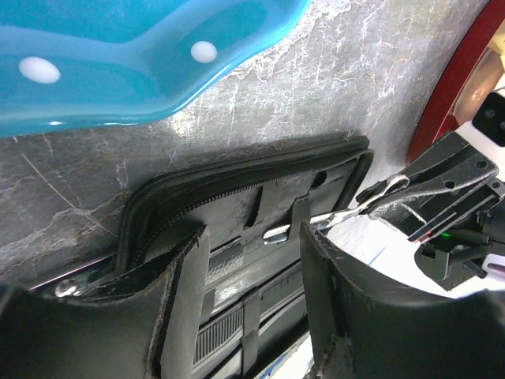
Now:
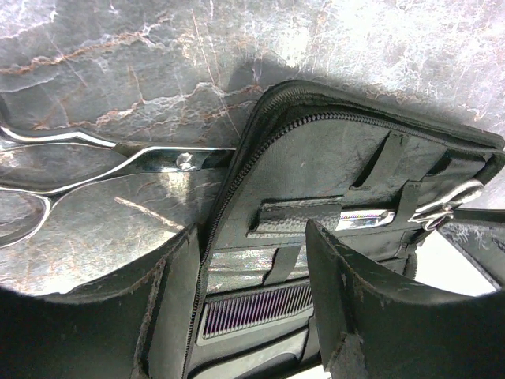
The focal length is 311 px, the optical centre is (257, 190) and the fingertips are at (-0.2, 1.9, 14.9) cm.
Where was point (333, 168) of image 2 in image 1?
[221, 222]
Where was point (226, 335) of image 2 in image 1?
out of view
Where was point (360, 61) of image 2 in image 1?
[232, 132]
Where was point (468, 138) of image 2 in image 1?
[335, 152]
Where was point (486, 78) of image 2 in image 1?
[351, 105]
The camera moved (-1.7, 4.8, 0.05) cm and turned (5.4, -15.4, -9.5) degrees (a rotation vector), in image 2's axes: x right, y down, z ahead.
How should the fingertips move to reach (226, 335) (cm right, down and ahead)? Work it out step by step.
Same point in image 1: out of view, so can't triangulate
Depth by eye ≈ 18.4 cm
Right of the camera = (x - centre x) × depth / focal length = (226 - 257) × 18.4 / 311 = -1.8 cm
Down from the camera = (y - centre y) × depth / focal length = (335 - 190) × 18.4 / 311 = 8.6 cm
From the fingertips = (right, down, depth) - fingertips = (-1.8, 8.6, 18.4) - (-0.2, 1.9, 14.9) = (-1.6, 6.7, 3.5) cm
Would the fingertips close on that exact spot? no
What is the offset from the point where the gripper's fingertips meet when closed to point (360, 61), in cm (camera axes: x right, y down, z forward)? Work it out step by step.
Same point in image 1: (232, 132)
Lens distortion: small
Corrected for the turn = (232, 132) rotated by (-5.4, 15.4, 9.5) degrees = (323, 165)
Shift in y = 165 - 61 = 104 px
Pixels from centre = 165 - 190 = -25 px
Depth = (focal length × move down - pixels from centre × move ahead) / shift = (311 × 4.8 - (-25) × 0.05) / 104 = (1492.8 - (-1.25)) / 104 = 1494.05 / 104 = 14.4 cm
Right of the camera = (x - centre x) × depth / focal length = (360 - 257) × 14.4 / 311 = 4.8 cm
Down from the camera = (y - centre y) × depth / focal length = (61 - 190) × 14.4 / 311 = -6.0 cm
From the fingertips = (right, down, depth) - fingertips = (4.8, -6.0, 14.4) - (-0.2, 1.9, 14.9) = (5.0, -7.9, -0.5) cm
Would the fingertips close on that exact spot? no
